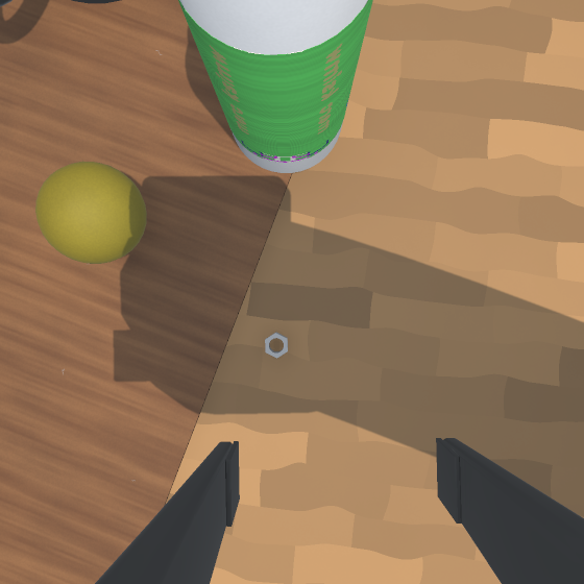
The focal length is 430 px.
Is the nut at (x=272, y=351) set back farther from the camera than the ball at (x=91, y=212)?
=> yes
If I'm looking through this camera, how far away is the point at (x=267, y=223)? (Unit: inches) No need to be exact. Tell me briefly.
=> Looks like 8 inches.
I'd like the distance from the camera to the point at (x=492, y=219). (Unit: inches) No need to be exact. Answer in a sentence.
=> It's roughly 8 inches from the lens.
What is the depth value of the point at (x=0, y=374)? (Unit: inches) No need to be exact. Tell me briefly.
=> About 8 inches from the camera.
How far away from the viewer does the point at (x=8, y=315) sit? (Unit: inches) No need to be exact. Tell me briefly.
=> Depth: 8 inches.
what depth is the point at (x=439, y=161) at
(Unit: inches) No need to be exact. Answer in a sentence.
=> Its depth is about 8 inches.
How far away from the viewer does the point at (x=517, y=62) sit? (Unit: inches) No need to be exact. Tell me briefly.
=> Maybe 8 inches.
